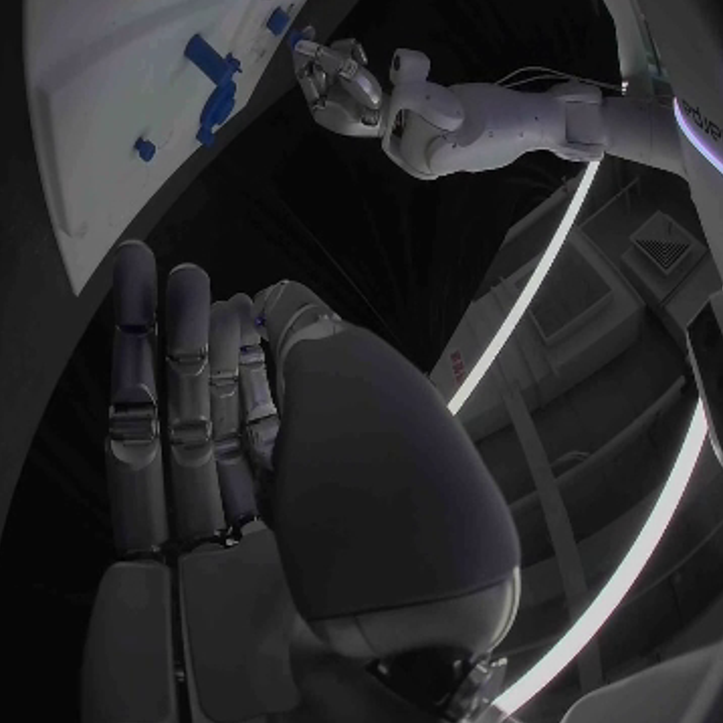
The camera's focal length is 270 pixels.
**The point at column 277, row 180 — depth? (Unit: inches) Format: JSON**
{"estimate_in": 20}

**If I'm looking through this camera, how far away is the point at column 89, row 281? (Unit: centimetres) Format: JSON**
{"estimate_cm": 19}

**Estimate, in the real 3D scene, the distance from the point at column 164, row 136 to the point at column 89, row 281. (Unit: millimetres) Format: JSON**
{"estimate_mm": 150}

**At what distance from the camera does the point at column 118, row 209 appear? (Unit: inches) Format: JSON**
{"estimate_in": 7}

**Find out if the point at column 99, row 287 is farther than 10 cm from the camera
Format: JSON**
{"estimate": true}

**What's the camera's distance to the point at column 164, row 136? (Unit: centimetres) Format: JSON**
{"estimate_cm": 17}

